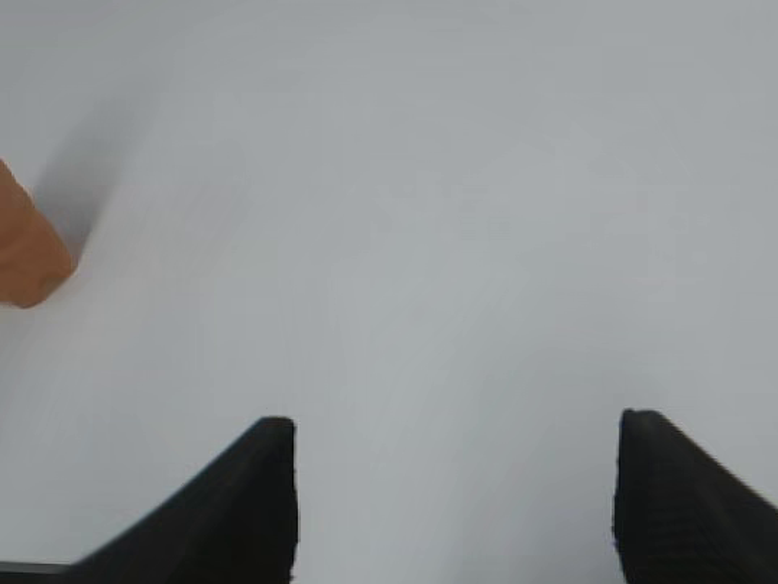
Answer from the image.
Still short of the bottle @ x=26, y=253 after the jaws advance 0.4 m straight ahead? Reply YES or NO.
NO.
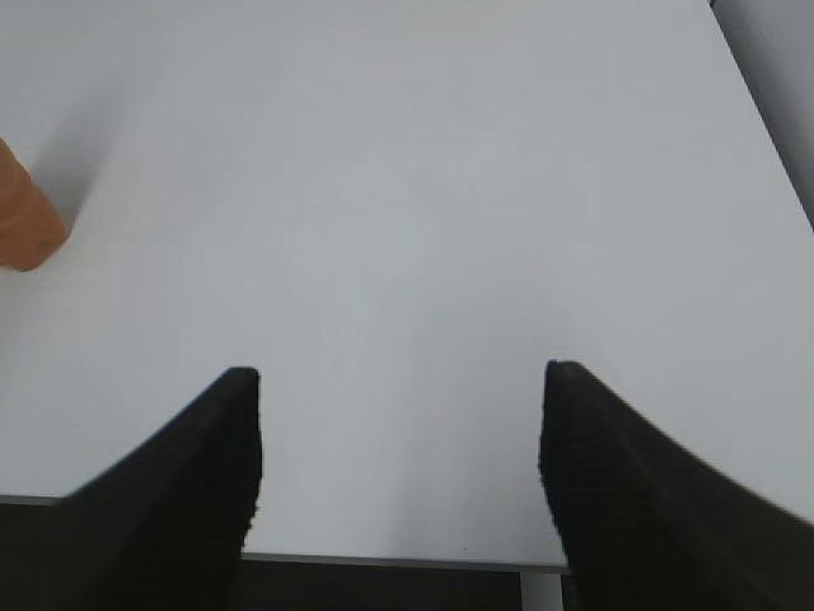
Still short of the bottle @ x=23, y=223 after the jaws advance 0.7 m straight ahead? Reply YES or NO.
NO.
